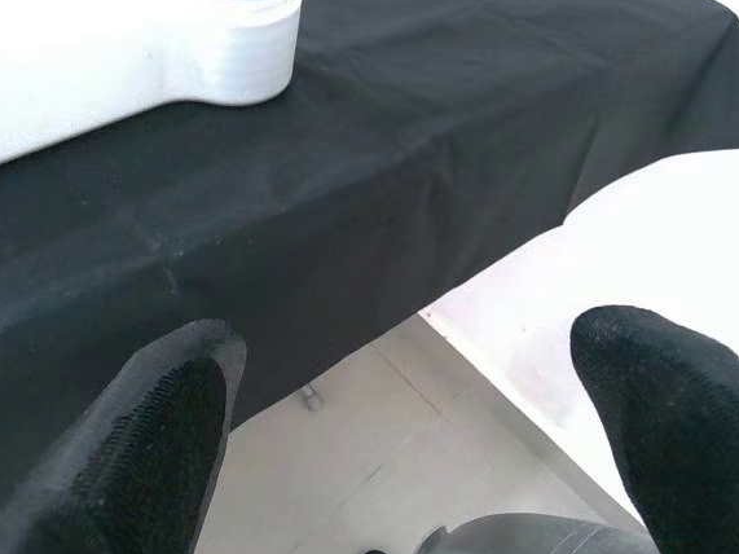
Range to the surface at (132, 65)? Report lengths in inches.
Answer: 7.8 inches
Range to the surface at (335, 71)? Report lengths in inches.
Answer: 10.6 inches
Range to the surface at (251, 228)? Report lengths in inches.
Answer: 8.0 inches
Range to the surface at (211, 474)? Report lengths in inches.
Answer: 3.3 inches
